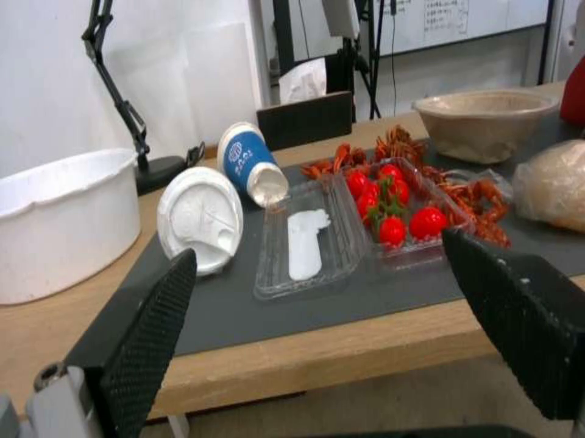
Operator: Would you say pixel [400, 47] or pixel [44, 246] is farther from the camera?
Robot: pixel [400, 47]
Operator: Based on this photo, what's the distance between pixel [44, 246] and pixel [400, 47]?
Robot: about 2.645 m
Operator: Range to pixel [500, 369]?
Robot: about 1.096 m
